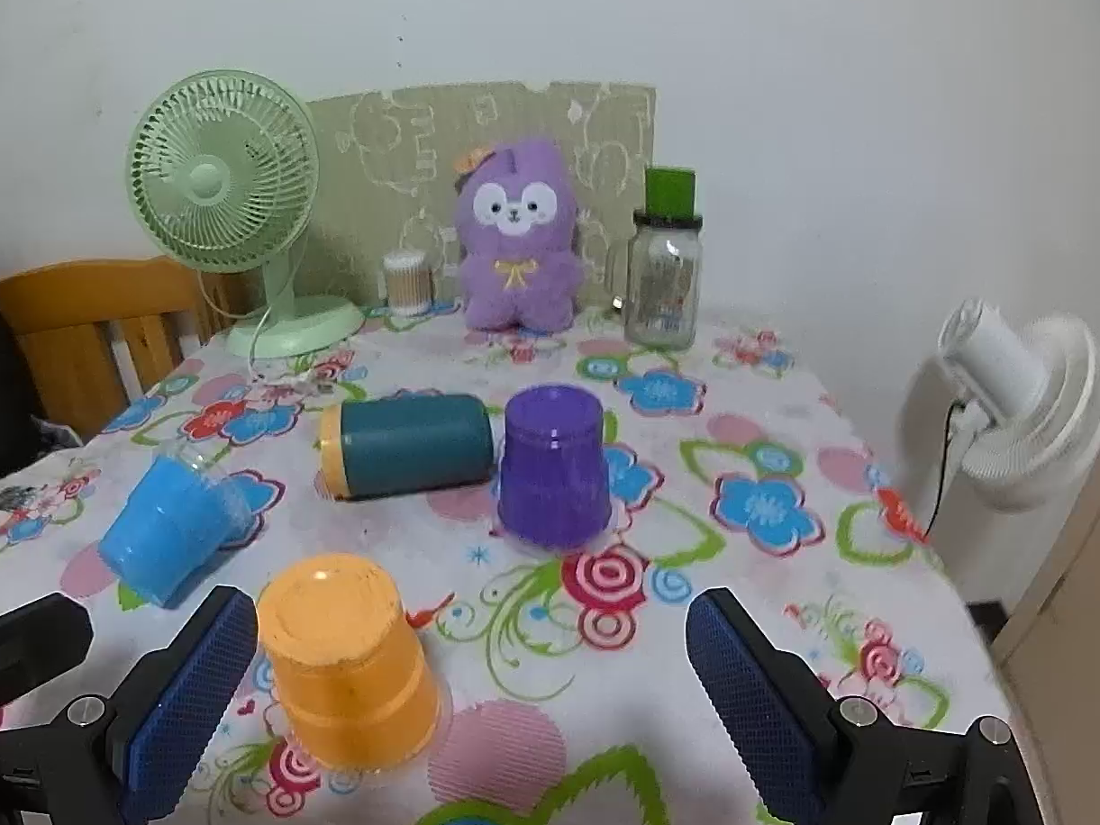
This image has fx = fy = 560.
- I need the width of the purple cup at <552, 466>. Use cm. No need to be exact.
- 6 cm
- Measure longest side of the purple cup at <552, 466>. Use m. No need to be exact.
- 0.09 m
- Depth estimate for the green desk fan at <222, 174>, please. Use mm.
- 444 mm
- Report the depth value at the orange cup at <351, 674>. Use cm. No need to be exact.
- 17 cm
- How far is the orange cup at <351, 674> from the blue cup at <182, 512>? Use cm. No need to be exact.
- 17 cm
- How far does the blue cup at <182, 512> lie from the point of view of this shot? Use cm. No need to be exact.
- 28 cm
